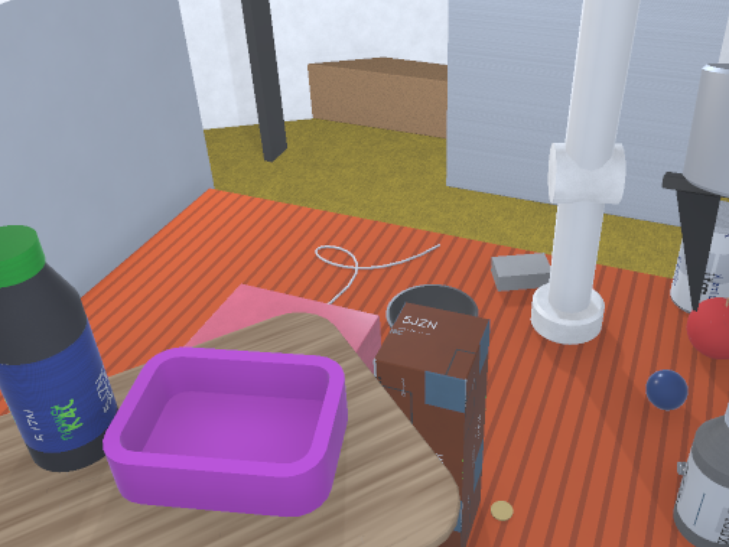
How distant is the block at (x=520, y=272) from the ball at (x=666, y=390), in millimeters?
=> 240
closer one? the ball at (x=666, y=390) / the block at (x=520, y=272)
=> ball
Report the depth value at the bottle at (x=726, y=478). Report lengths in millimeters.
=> 566
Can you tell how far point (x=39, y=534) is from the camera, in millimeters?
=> 367
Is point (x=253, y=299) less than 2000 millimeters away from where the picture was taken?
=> yes
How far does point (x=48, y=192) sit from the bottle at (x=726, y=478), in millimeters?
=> 738
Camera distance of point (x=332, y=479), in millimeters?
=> 378
